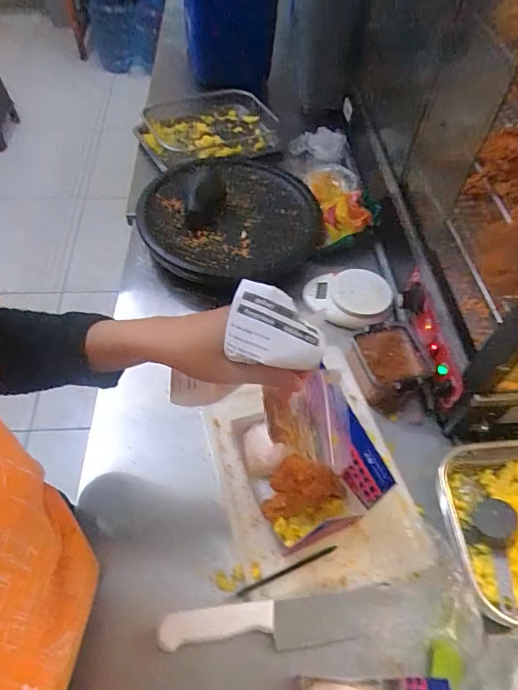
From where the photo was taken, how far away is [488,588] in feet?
1.844

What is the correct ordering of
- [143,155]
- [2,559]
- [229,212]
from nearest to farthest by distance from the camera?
[2,559], [229,212], [143,155]

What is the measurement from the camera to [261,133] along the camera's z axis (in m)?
1.136

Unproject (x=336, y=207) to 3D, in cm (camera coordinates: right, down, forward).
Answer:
(14.8, -26.3, 87.6)

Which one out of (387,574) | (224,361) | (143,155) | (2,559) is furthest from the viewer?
(143,155)

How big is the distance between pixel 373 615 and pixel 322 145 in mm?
937

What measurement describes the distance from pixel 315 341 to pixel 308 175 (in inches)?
31.78

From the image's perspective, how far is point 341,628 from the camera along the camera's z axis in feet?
1.755

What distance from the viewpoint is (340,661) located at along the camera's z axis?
52.5 cm

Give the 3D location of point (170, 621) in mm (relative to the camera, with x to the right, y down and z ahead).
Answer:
(-98, 305, 505)

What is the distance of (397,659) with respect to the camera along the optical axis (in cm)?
51.7

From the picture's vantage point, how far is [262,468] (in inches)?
23.77

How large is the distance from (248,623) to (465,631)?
234 millimetres

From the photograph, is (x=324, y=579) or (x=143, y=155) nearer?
(x=324, y=579)

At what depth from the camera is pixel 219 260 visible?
81.3 centimetres

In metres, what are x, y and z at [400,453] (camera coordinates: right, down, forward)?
(0.243, 0.186, 0.788)

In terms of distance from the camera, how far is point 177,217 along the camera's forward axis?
895 millimetres

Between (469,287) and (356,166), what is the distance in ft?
1.607

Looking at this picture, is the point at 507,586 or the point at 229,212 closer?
the point at 507,586

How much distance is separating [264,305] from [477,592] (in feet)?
1.480

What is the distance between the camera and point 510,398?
593 millimetres

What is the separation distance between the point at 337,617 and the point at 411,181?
2.443 ft

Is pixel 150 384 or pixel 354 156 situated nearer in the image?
pixel 150 384
